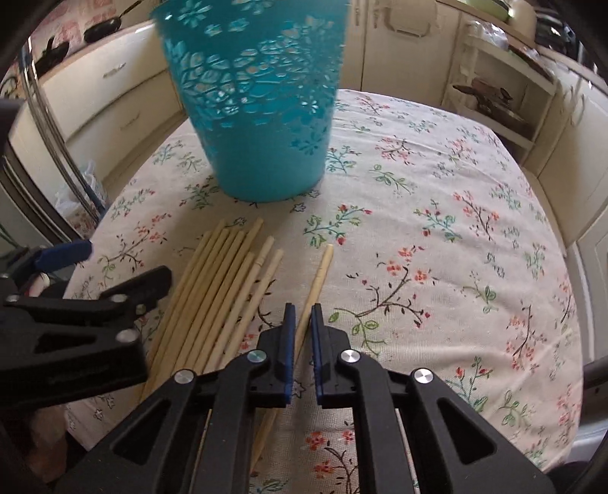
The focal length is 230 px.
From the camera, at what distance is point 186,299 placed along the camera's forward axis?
13.3cm

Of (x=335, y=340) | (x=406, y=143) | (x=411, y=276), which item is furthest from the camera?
(x=406, y=143)

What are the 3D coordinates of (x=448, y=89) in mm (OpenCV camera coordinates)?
(577, -665, 623)

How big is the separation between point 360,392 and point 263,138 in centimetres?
13.4

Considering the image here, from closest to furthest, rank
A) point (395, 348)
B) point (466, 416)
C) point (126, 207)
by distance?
point (466, 416) < point (395, 348) < point (126, 207)

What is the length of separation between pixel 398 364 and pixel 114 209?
0.281m

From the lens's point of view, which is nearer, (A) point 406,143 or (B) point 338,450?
(B) point 338,450

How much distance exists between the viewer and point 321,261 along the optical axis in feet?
0.478

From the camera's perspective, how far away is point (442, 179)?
188mm

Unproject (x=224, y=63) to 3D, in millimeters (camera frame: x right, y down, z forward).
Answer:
(-38, -90, 78)

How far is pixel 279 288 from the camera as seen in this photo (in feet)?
0.448

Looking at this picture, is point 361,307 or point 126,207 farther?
point 126,207

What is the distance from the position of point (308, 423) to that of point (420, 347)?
7.2cm

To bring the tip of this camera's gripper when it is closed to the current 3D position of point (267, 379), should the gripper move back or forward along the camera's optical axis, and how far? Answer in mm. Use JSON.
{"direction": "back", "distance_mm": 59}

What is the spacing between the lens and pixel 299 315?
12.7 centimetres

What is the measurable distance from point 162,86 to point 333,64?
4.805 ft

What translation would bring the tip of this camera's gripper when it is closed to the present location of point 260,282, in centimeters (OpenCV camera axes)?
(-2.8, -2.0, 1.0)

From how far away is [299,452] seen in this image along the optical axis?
0.277ft

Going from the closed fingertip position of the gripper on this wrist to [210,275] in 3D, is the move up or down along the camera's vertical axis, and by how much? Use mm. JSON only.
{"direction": "up", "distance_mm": 24}

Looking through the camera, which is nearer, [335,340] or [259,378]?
[259,378]

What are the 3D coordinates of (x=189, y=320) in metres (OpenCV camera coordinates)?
(-0.069, 0.039, 0.125)

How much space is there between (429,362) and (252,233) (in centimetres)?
13.8

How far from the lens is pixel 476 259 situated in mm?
140

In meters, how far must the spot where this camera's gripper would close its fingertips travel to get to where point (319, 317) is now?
0.022

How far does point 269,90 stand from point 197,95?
1.62 inches

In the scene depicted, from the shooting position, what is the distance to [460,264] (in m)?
0.139

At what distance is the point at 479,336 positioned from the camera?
4.32 inches
